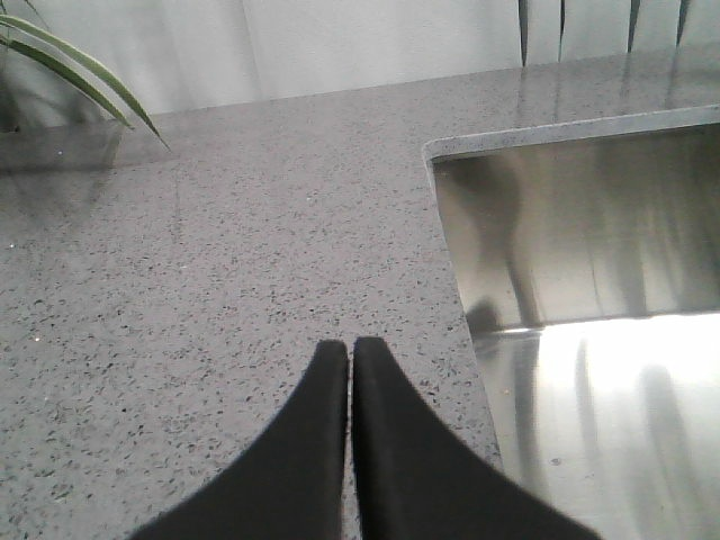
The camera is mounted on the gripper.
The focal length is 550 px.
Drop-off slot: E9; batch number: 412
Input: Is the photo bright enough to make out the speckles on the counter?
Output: Yes, the photo is bright enough for the speckles to be seen clearly.
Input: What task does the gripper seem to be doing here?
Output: No clear task is visible, as the gripper is just over a counter beside a sink and isn't seen holding anything.
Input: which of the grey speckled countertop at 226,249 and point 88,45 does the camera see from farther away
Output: point 88,45
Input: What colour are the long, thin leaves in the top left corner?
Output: The long, thin leaves are green.
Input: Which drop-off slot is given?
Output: The drop-off slot is E9.
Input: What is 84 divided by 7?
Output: 84 divided by 7 is 12.
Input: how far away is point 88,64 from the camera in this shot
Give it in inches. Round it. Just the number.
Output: 16
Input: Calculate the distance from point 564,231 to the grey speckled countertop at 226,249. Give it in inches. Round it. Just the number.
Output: 12
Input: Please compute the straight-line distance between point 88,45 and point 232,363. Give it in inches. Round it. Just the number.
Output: 18
